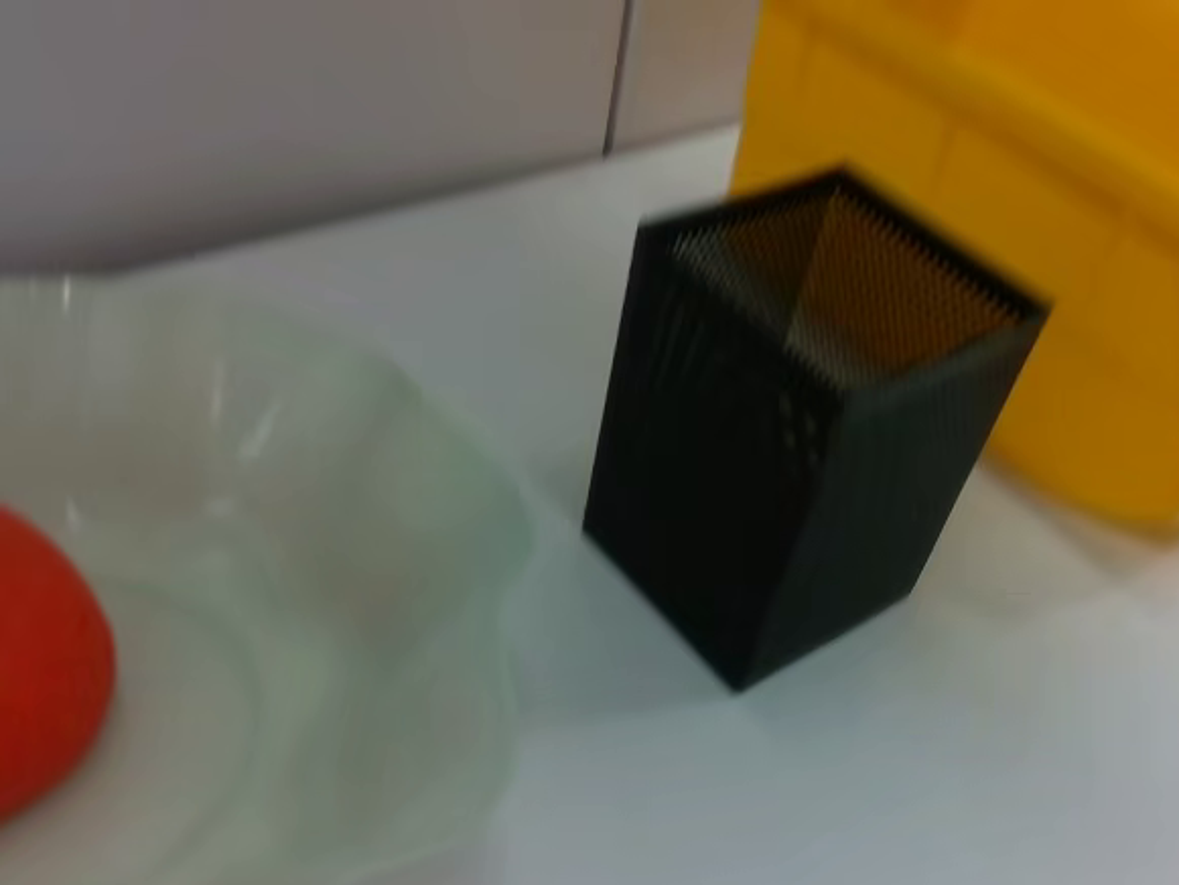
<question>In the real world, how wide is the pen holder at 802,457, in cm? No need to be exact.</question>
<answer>10 cm</answer>
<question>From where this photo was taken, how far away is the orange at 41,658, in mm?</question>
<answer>250 mm</answer>
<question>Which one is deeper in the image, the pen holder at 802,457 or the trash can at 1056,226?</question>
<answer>the trash can</answer>
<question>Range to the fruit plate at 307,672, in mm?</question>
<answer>312 mm</answer>
